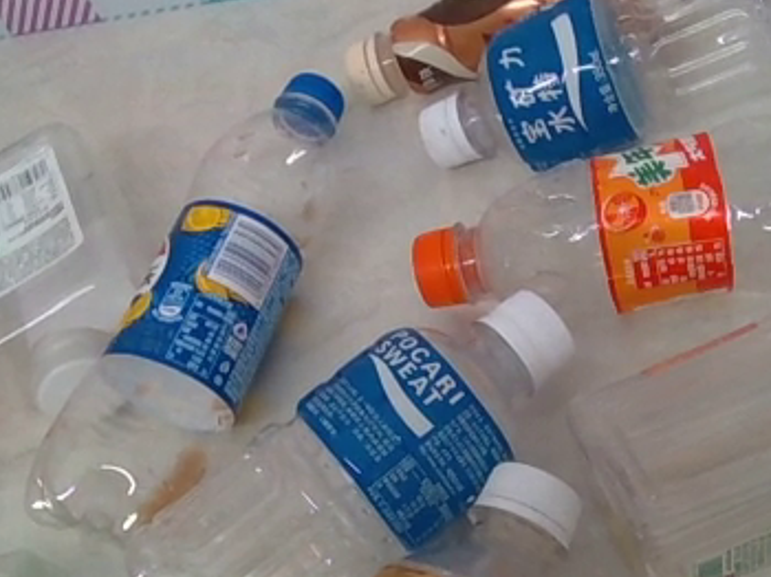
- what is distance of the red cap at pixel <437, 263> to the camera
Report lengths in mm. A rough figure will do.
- 326 mm
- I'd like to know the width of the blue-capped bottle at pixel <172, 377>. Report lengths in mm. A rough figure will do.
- 55 mm
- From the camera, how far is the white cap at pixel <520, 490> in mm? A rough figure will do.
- 255 mm
